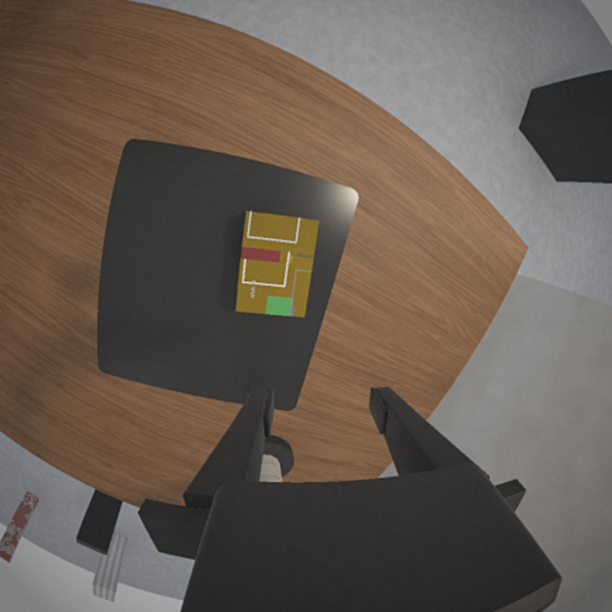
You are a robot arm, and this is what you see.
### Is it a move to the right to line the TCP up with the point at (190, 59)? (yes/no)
No.

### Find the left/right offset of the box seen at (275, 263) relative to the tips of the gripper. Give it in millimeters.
32 millimeters to the left or so.

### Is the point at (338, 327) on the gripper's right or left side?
That's right.

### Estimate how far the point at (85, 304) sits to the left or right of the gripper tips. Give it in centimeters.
About 27.5 centimeters to the left, I think.

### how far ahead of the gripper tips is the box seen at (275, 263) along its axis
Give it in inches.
Roughly 6.6 inches.

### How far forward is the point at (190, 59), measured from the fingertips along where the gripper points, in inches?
6.6 inches more.

